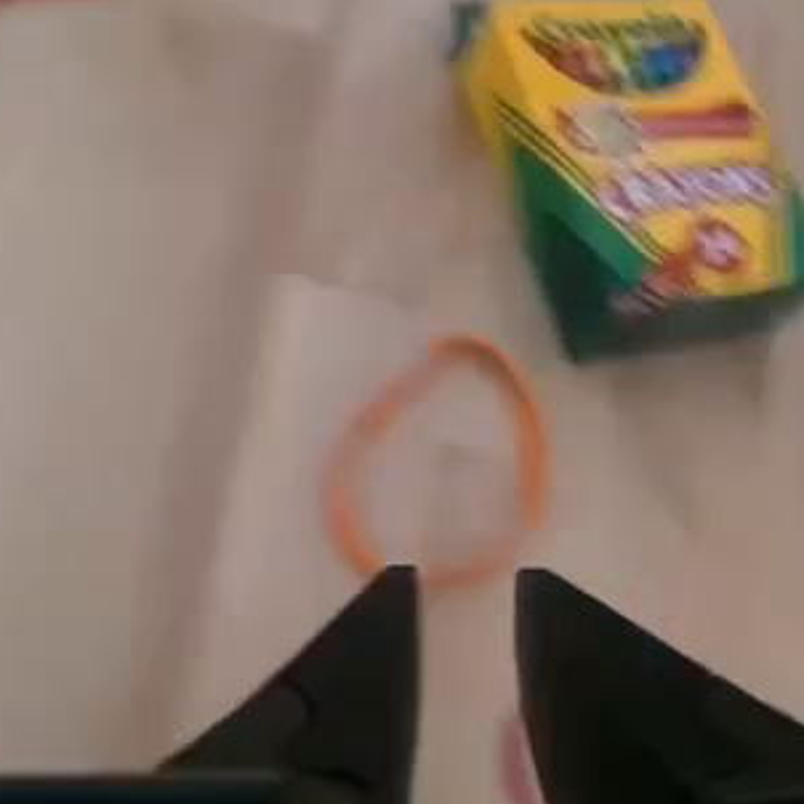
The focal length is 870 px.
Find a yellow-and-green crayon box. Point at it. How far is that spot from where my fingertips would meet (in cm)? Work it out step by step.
Where the fingertips would meet: at (473, 613), depth ≈ 11.0 cm
Yellow-and-green crayon box: at (680, 254), depth ≈ 21.1 cm
Ahead = object depth - fingertip depth = 21.1 - 11.0 = 10.1 cm
Right of the fingertips ≈ 6.0 cm
Down from the fingertips ≈ -7.0 cm
Straight-line distance = √(ahead² + right² + down²) = √(10.1² + 6.0² + (-7.0)²) = 13.7 cm
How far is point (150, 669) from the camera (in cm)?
17.6
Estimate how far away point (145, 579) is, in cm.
18.2
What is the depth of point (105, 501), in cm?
18.5
